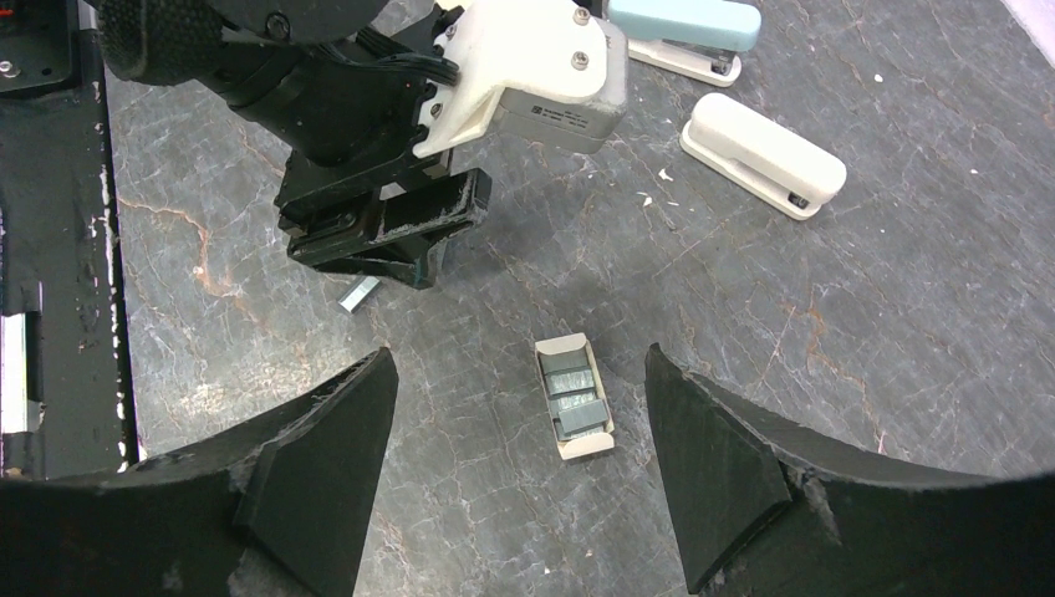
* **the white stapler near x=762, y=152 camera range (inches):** 13
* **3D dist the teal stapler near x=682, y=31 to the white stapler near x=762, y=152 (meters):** 0.10
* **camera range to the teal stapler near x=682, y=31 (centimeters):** 37
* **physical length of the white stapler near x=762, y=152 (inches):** 4
